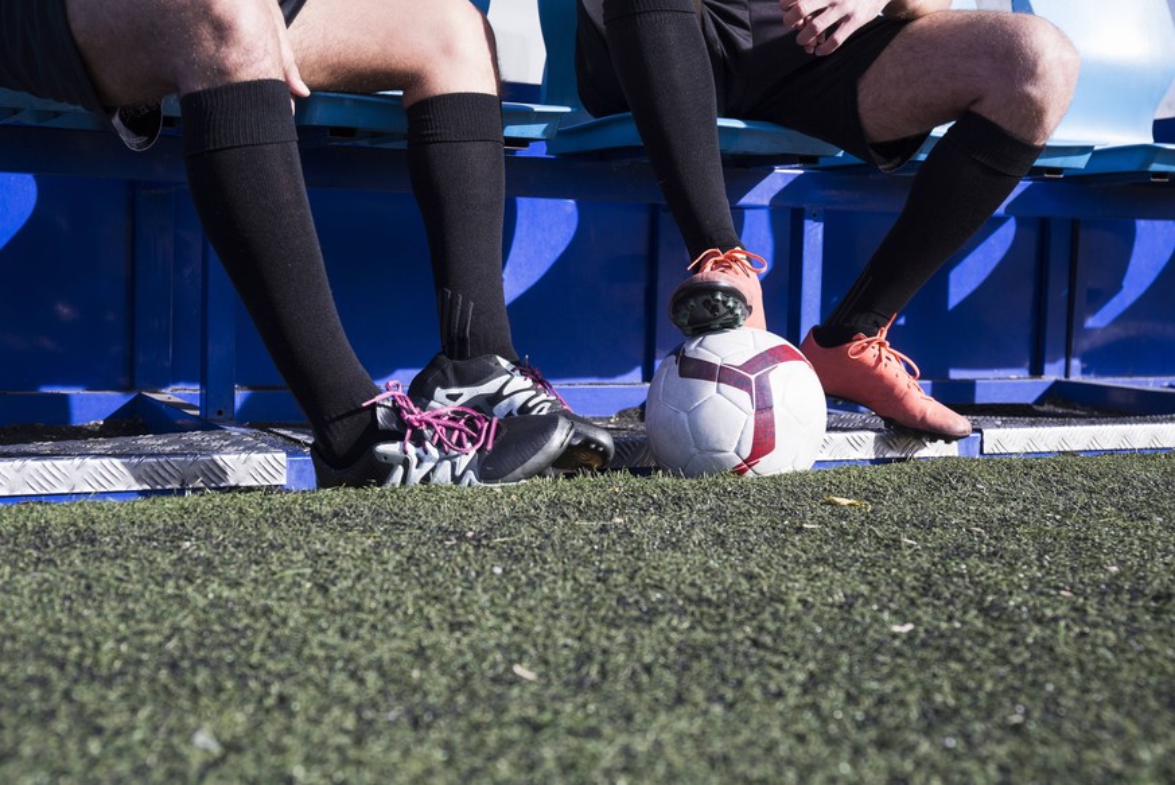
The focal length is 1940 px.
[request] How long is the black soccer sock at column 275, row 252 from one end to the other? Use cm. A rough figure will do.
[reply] 43 cm
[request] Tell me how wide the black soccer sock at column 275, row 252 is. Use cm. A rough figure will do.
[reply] 10 cm
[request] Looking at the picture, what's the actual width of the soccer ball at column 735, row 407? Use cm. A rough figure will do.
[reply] 22 cm
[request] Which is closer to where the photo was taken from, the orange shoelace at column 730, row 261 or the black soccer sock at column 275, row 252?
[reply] the black soccer sock
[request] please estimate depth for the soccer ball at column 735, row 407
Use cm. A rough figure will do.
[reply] 237 cm
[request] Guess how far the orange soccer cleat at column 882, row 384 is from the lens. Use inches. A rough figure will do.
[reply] 102 in
